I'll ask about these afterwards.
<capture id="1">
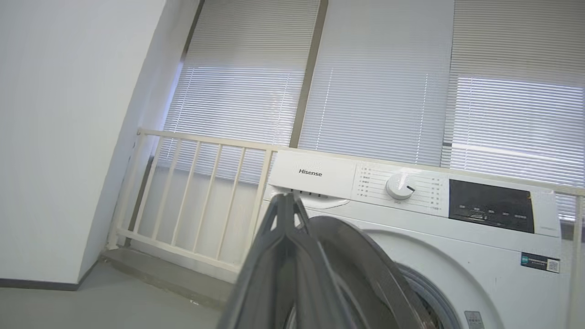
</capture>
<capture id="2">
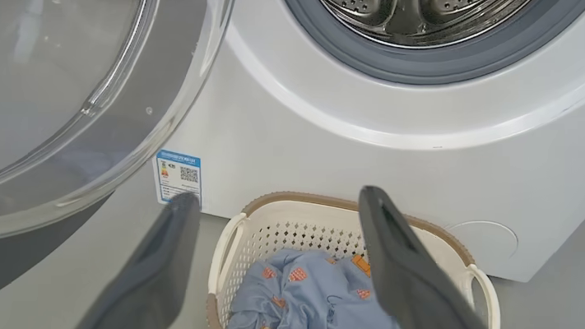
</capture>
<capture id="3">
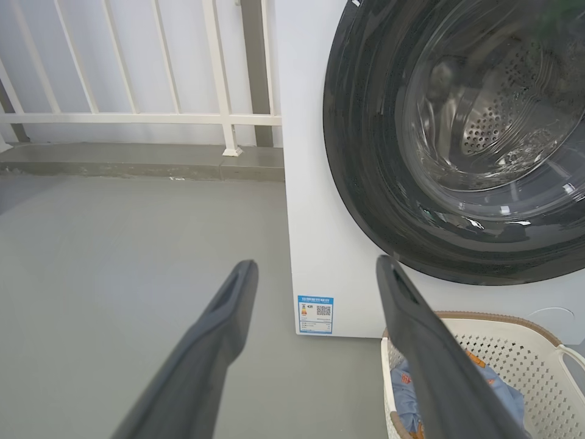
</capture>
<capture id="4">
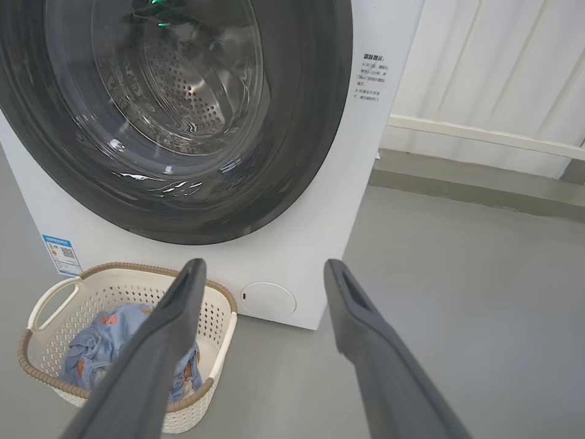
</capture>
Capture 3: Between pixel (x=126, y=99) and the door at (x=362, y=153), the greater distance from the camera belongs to pixel (x=126, y=99).
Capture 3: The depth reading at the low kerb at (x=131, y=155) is 121cm.
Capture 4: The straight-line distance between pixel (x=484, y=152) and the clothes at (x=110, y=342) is 145cm.
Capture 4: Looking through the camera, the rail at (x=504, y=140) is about 117cm away.
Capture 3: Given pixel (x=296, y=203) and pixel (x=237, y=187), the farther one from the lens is pixel (x=237, y=187).
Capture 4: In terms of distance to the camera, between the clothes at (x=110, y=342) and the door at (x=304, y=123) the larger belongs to the clothes.
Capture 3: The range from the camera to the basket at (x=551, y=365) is 41cm.
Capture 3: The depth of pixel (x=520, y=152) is 39cm.
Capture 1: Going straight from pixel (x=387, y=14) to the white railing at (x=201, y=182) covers 154cm.
